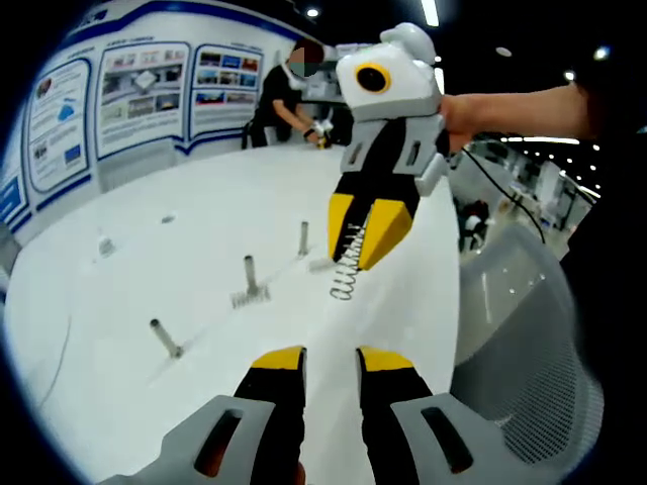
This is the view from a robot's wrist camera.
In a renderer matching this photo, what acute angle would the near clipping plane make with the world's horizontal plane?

approximately 57°

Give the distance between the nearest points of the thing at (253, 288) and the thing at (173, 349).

approximately 0.117 metres

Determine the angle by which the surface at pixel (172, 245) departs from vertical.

approximately 90°

